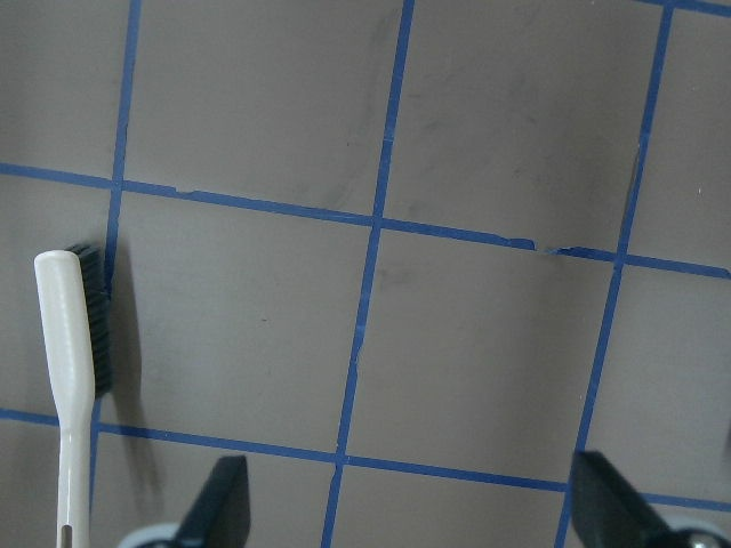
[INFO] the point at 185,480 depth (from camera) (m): 0.527
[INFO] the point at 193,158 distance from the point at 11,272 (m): 0.207
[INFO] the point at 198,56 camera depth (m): 0.476
